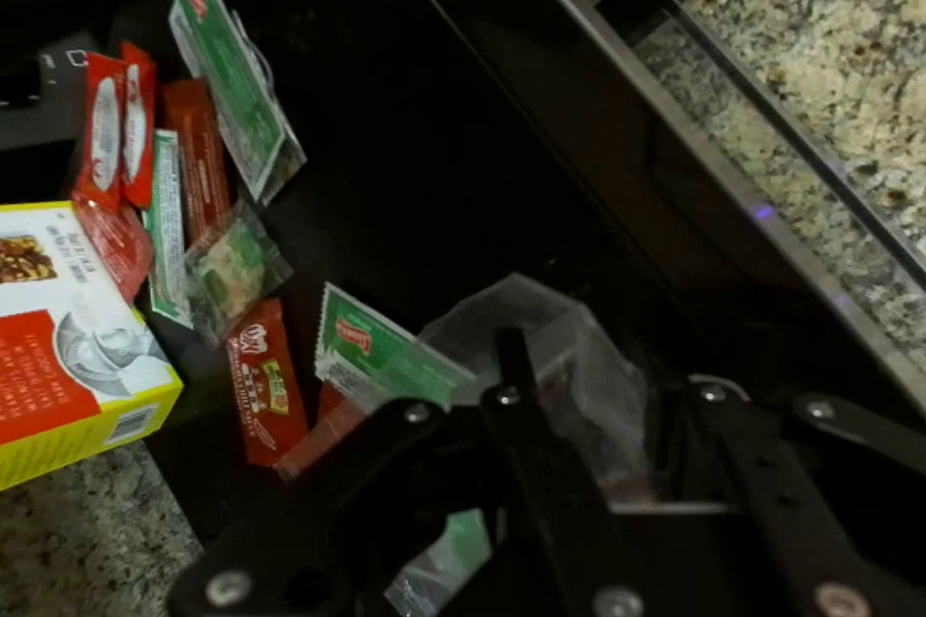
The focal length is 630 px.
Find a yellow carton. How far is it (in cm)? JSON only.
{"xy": [8, 333], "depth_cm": 30.1}
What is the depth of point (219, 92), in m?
0.271
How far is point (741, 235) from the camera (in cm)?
16.5
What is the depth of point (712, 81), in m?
0.427
